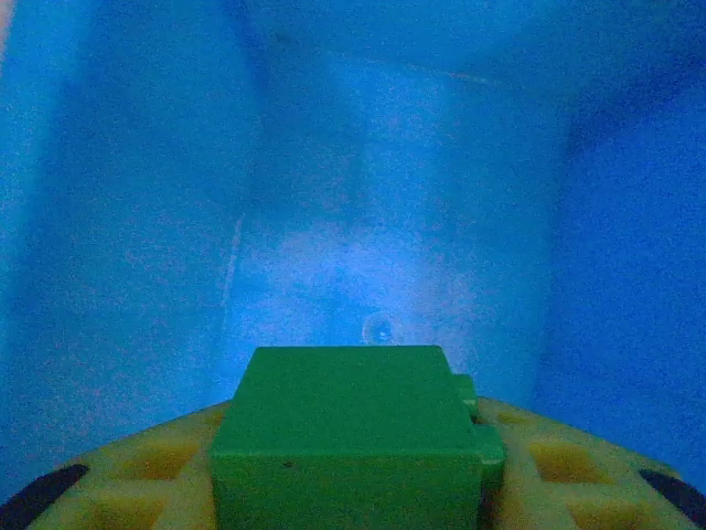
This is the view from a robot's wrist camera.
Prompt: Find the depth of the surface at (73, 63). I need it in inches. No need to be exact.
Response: I'd say 3 inches.

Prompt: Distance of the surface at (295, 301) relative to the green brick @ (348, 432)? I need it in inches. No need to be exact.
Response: Somewhere around 4 inches.

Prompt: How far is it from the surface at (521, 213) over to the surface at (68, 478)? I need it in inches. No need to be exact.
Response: ~6 inches

